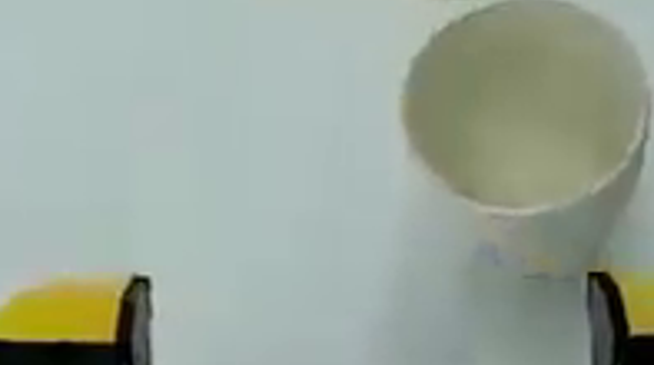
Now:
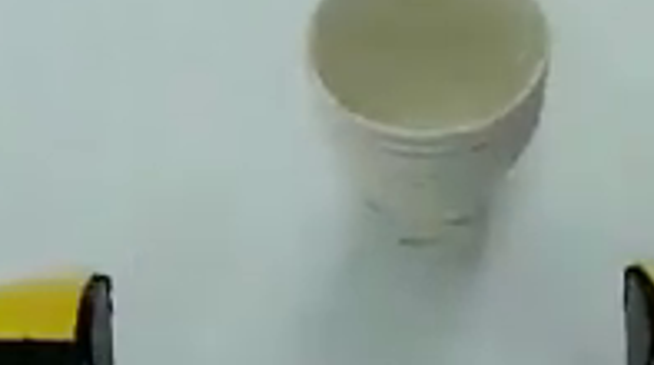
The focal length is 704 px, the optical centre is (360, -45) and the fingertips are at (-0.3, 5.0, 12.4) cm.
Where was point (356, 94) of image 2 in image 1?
[437, 139]
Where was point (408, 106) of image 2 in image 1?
[489, 139]
